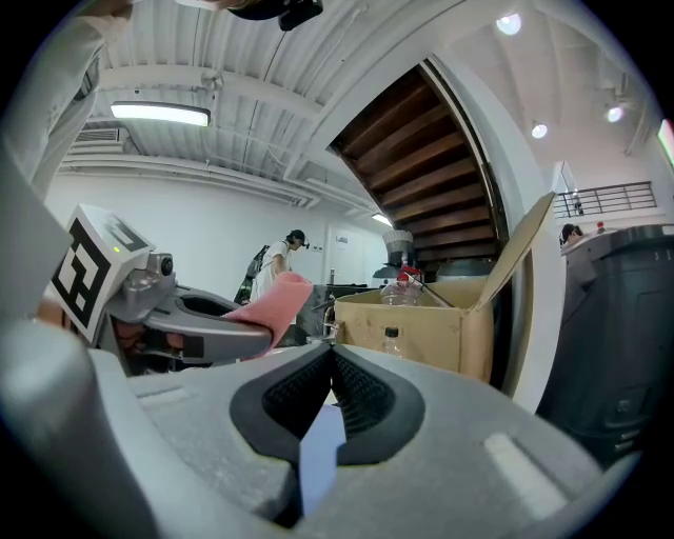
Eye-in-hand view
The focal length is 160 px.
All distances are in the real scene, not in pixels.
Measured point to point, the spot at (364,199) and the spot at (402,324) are 2792 mm apart.
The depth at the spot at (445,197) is 1518 mm.
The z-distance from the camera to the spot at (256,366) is 63 mm.
